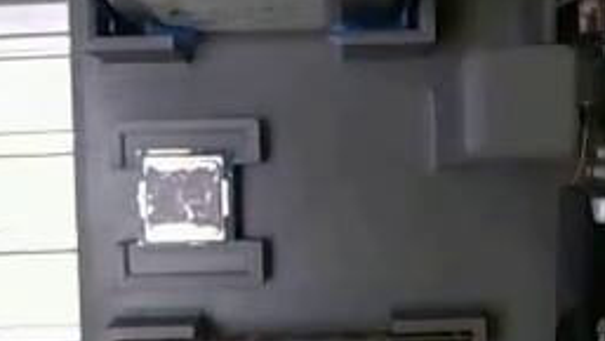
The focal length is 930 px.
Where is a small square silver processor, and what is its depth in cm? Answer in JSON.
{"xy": [184, 189], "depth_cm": 35.5}
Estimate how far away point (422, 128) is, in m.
0.37
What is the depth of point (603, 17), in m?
0.30
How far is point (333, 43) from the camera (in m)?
0.36
